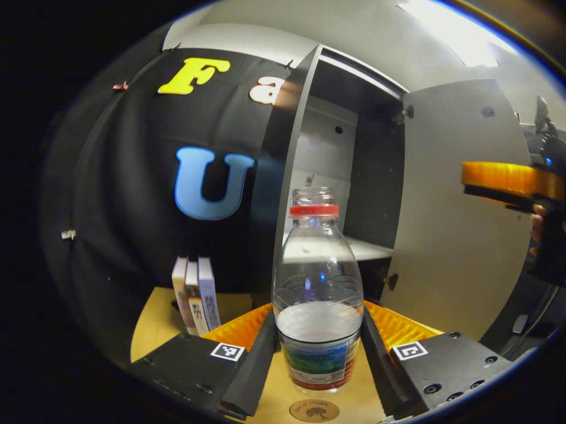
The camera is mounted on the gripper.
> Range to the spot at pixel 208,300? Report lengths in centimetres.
37.7 cm.
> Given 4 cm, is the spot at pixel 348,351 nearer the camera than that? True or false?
False.
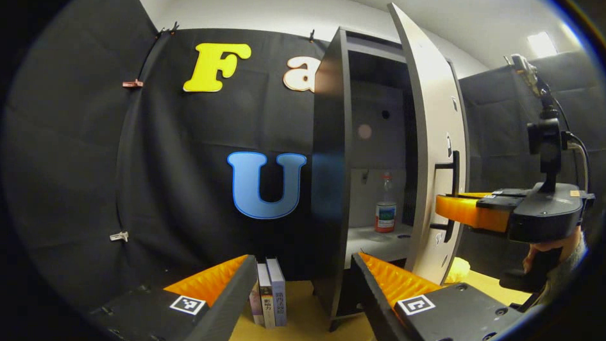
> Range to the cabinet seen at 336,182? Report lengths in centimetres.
43.6 cm.
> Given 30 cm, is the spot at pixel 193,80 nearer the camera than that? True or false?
False.
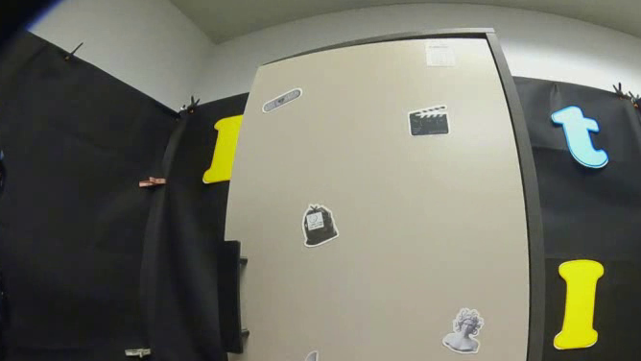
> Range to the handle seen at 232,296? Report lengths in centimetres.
29.6 cm.
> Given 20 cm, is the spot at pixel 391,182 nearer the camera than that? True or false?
False.
